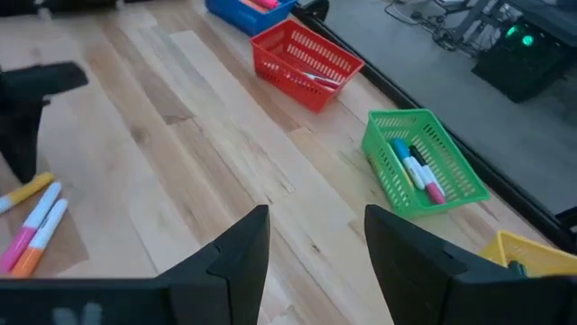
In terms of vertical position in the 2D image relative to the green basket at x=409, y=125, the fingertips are further down.
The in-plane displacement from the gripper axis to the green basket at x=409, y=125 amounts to 17.1 cm to the right and 4.4 cm down.
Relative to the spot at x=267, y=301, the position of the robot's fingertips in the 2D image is higher.
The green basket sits 44.0 cm from the camera.
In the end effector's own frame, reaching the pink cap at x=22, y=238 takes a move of 24.7 cm to the left, 9.7 cm down and 12.1 cm forward.
